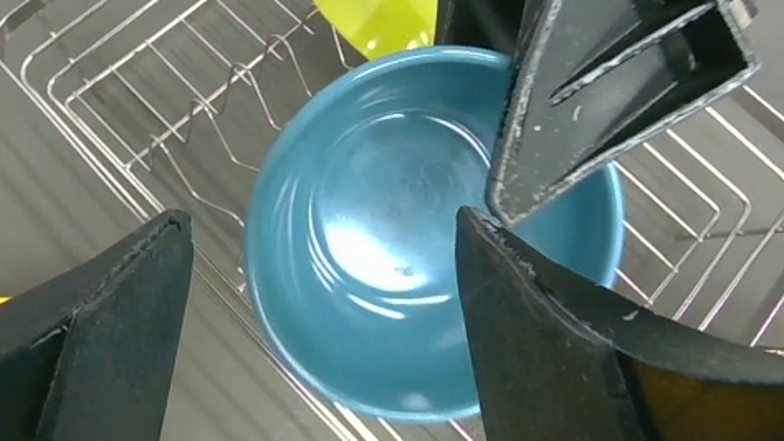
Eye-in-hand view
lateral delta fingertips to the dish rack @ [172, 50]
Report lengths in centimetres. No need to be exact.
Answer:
left by 11 centimetres
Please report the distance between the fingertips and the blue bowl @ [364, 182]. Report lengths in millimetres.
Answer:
70 millimetres
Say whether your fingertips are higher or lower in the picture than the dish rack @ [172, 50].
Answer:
lower
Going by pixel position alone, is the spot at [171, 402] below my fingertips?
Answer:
yes
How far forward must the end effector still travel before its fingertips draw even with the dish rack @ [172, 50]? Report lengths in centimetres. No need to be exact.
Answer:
27 centimetres
